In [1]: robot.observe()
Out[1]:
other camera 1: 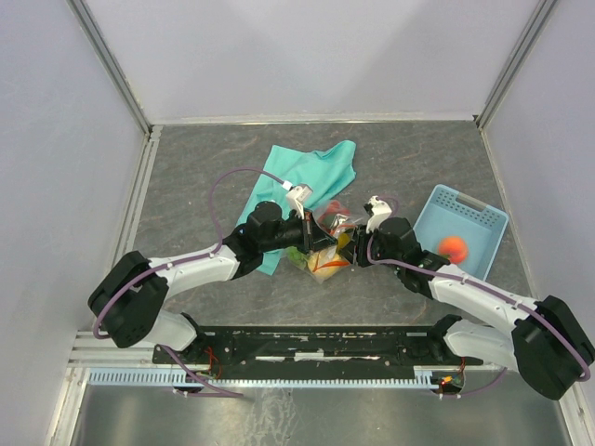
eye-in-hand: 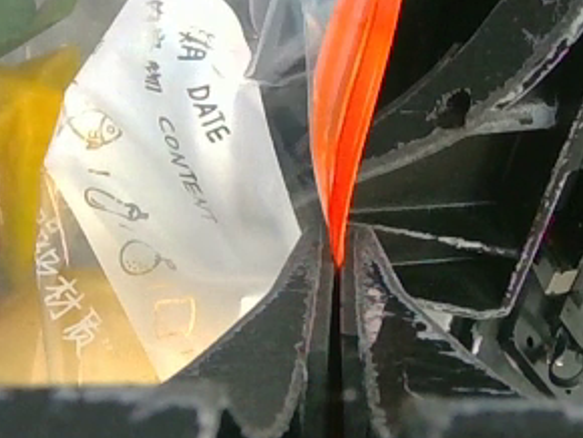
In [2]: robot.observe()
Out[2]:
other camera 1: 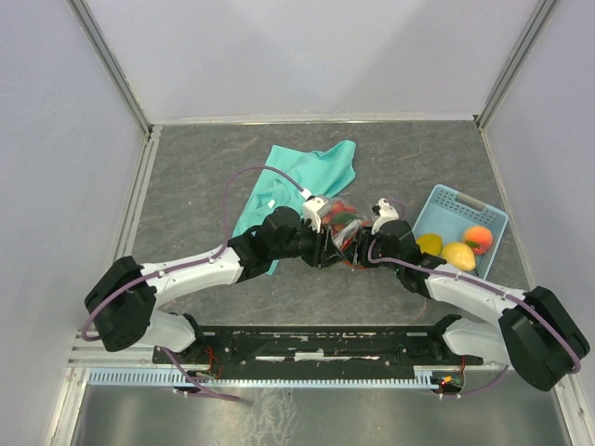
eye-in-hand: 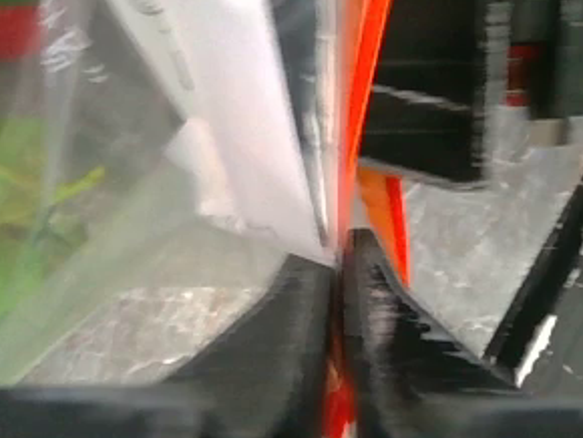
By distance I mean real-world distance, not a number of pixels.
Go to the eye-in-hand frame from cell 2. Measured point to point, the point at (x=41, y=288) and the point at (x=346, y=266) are 120 millimetres apart.
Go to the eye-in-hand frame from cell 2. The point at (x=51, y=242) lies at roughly 214 millimetres from the camera.
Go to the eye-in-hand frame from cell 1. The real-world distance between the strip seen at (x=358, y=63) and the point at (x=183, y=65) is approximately 37 millimetres.
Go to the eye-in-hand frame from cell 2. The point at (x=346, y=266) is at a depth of 124 millimetres.
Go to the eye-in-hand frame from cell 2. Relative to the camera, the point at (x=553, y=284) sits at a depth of 346 millimetres.
